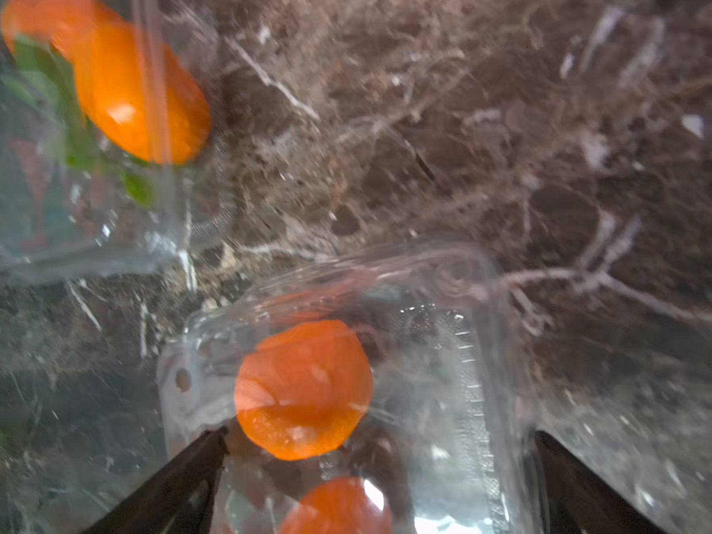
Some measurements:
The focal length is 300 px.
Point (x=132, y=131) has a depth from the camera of 6.3 in.
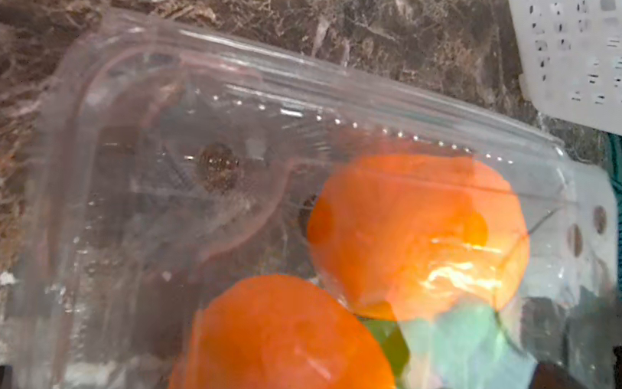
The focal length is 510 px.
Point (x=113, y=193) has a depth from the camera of 5.7 in.
